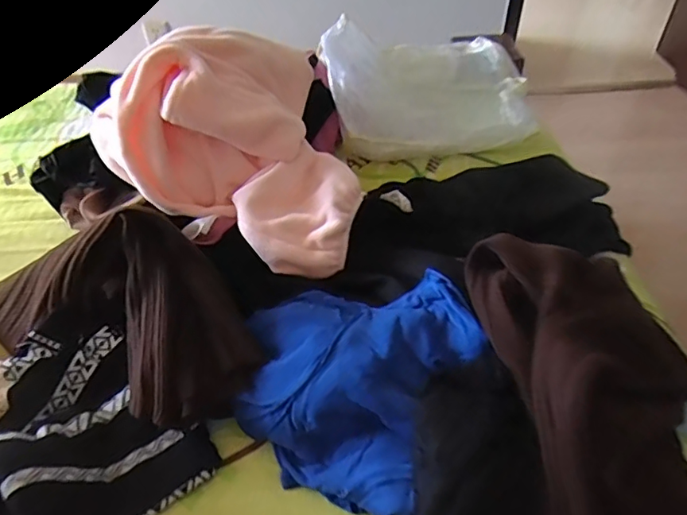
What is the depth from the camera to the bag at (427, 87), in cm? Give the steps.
Edge pixels: (327, 83), (536, 120)
Real size across the line of sight ≈ 40.1 cm
Size in pixels = √((536 − 327)² + (120 − 83)²) = 212 px
Focal length ≈ 530 px
Distance = focal length × real size / size in pixels = 530 × 40.1 / 212 = 100.2 cm
